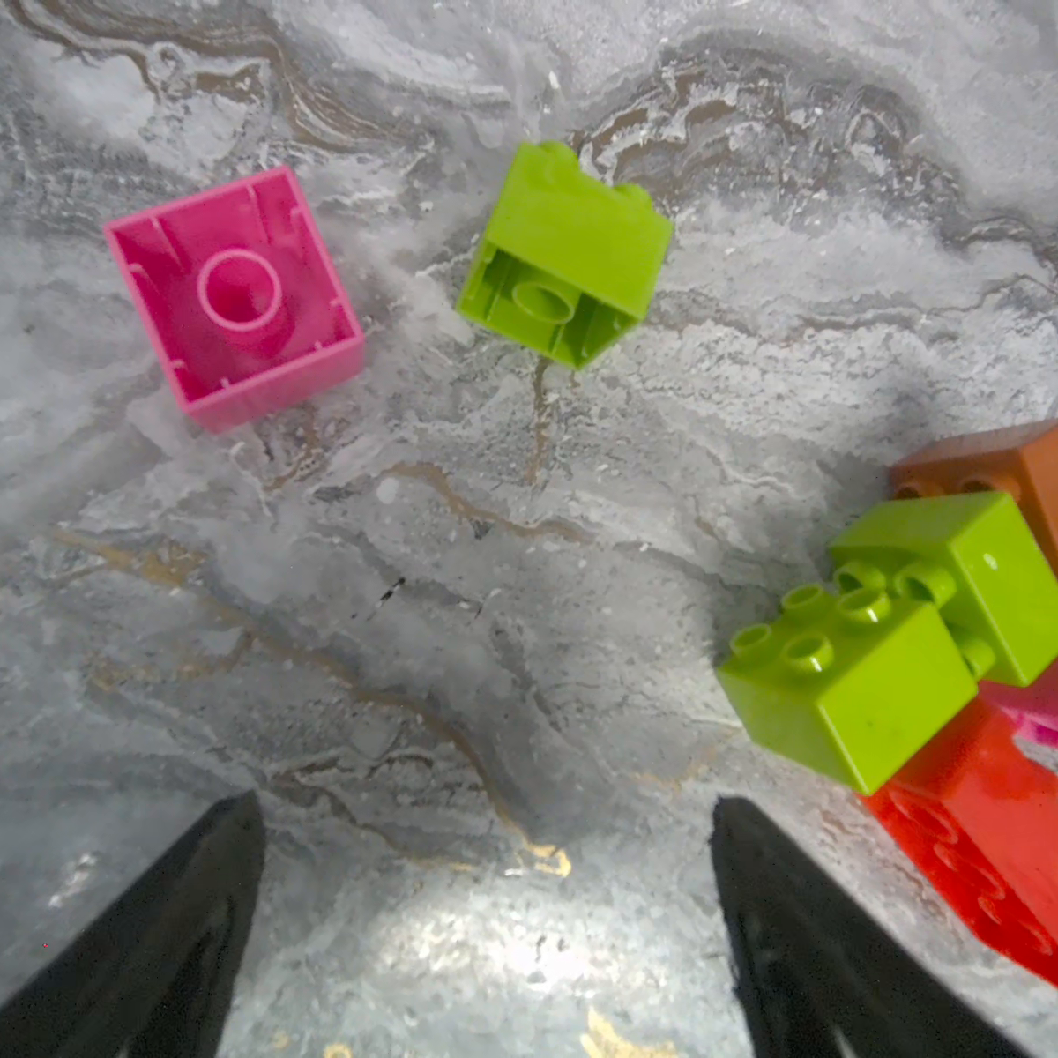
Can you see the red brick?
yes
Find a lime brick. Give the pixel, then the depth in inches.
(563, 252), 4 inches
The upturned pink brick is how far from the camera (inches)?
4
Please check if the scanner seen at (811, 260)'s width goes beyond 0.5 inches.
scanner not visible
